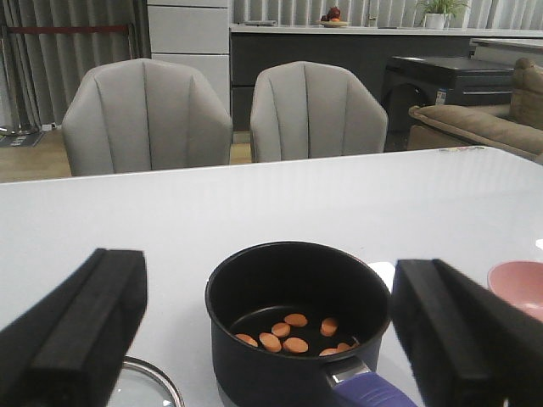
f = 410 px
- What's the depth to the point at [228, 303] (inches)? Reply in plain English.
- From the viewpoint of this photo, the point at [228, 303] is 16.9 in away.
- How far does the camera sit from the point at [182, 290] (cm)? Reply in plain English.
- Measured from the camera, the point at [182, 290] is 51.3 cm away.
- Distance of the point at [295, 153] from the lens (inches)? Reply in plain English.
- From where the picture was taken, the point at [295, 153] is about 56.6 in away.
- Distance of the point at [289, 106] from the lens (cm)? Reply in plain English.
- The distance between the lens and the point at [289, 106] is 140.1 cm.
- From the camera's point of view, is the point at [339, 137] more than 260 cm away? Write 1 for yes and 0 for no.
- 0
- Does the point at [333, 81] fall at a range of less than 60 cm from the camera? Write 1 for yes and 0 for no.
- 0
